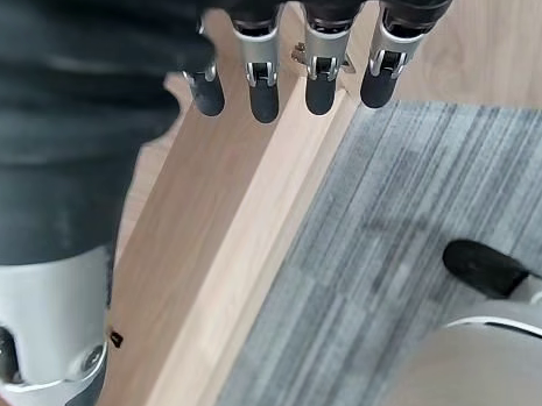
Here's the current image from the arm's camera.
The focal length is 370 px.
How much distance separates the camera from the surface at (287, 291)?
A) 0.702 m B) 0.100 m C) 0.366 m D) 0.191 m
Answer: A
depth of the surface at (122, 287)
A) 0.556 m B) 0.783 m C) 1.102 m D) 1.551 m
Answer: B
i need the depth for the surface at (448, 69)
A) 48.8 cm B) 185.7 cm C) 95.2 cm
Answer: A
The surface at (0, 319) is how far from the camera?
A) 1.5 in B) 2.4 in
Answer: B
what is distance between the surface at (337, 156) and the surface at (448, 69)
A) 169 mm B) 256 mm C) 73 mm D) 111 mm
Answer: B
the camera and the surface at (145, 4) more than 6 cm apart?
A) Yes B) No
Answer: B
